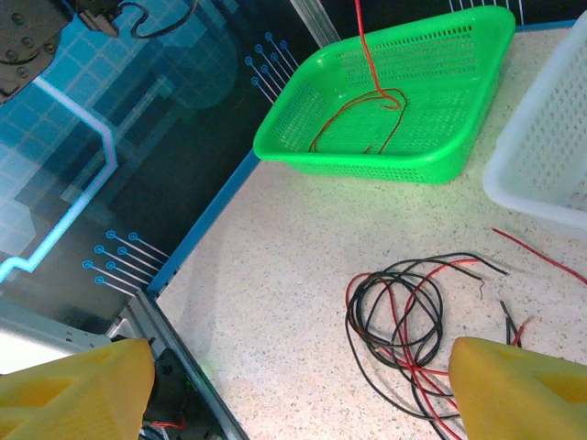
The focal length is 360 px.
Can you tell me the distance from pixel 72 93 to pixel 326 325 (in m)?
0.568

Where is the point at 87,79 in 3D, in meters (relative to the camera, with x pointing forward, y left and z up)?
(0.613, 0.358, 0.249)

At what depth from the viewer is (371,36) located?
591 mm

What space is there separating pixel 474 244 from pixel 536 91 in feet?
0.555

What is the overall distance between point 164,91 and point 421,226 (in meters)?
0.542

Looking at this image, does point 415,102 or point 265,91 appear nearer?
point 415,102

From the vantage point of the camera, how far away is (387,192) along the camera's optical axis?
1.725 ft

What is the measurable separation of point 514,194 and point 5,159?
0.720 meters

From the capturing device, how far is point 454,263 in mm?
413

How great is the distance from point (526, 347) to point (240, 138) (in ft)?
2.207

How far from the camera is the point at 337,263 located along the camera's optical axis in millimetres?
511

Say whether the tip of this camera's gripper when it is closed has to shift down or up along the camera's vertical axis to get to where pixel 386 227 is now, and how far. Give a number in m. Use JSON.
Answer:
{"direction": "up", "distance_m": 0.029}

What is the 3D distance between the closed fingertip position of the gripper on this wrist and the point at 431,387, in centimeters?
32.7

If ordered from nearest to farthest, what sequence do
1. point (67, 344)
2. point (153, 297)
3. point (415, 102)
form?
point (67, 344) → point (415, 102) → point (153, 297)

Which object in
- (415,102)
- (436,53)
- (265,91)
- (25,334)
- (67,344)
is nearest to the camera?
(25,334)

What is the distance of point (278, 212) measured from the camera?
2.125 ft

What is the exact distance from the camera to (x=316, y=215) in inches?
23.09

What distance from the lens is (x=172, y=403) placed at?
0.493 meters

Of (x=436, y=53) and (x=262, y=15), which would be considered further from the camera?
(x=262, y=15)

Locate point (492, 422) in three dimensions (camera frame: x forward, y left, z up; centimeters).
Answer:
(7.4, -4.1, -4.2)

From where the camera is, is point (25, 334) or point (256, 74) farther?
point (256, 74)

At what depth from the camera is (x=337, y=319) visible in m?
0.462

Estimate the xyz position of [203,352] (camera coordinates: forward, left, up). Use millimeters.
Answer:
(570, 146, -205)

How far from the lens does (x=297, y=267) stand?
0.551 metres

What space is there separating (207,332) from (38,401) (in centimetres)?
54.4

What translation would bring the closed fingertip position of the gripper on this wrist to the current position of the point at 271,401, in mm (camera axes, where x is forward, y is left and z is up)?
(361, 32, -192)

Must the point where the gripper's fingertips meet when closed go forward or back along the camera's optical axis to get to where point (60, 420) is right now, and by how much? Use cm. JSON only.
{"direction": "back", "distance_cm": 3.3}
